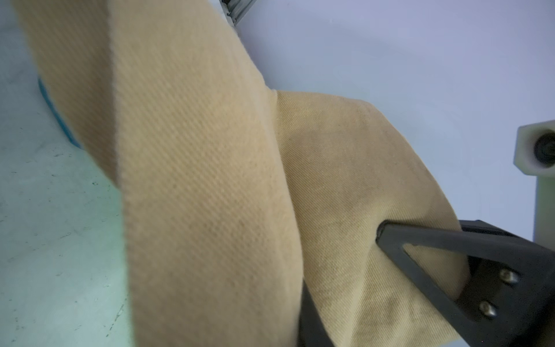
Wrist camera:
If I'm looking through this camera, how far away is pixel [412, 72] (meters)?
around 0.353m
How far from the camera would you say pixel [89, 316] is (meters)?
around 0.186m
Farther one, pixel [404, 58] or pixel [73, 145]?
pixel [404, 58]
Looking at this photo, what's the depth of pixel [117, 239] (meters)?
around 0.214m
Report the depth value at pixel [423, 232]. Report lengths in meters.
around 0.134m
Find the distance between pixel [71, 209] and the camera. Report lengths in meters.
around 0.193m
